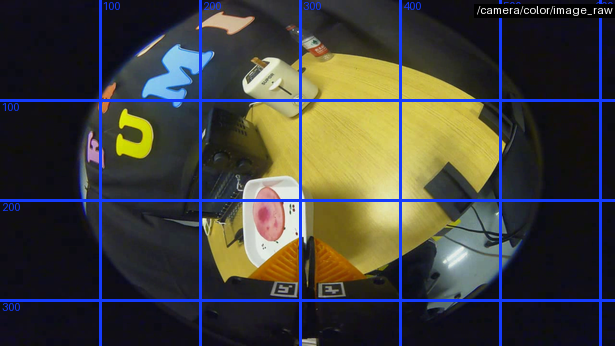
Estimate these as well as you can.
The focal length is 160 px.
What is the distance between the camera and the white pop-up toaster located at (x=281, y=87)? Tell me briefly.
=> Approximately 30.1 cm.
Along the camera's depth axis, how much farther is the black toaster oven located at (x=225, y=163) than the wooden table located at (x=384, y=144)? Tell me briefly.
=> That's about 8.1 cm.
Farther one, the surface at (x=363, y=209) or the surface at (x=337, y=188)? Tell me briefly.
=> Farther: the surface at (x=337, y=188)
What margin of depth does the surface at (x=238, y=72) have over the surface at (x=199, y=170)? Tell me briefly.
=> Around 18.6 cm deeper.
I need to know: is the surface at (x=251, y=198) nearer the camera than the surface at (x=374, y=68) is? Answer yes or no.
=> yes
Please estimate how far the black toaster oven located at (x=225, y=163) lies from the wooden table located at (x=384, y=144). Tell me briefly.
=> Roughly 34.3 cm in a straight line.
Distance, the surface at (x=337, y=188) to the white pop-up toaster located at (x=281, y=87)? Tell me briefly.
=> Just about 28.9 cm.
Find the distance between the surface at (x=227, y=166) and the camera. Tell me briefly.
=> The depth is 34.0 cm.
